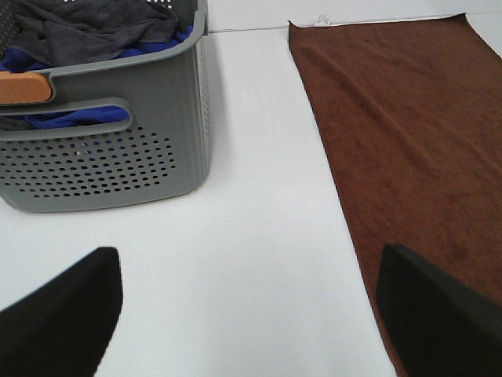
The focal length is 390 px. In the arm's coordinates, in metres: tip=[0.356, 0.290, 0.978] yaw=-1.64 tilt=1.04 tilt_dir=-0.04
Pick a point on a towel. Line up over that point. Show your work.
Towel: pixel (408, 133)
Going straight down, the gripper lands: below the picture
Error right in the picture ≈ 0.204 m
Error up in the picture ≈ 0.309 m
Picture right, in the arm's axes = (cos(yaw), sin(yaw)) = (cos(-1.64), sin(-1.64)) = (-0.069, -0.998)
Picture up, in the arm's axes = (-sin(yaw), cos(yaw)) = (0.998, -0.069)
Move = error right × picture right + error up × picture up = 0.204 × (-0.069, -0.998) + 0.309 × (0.998, -0.069) = (0.294, -0.225) m
Goal = tip + move = (0.356, 0.290) + (0.294, -0.225) = (0.650, 0.065) m
Length of the move = √(0.294² + (-0.225)²) = 0.370 m
Lined up already (within 0.02 m)? 0.370 ≥ 0.02, so no
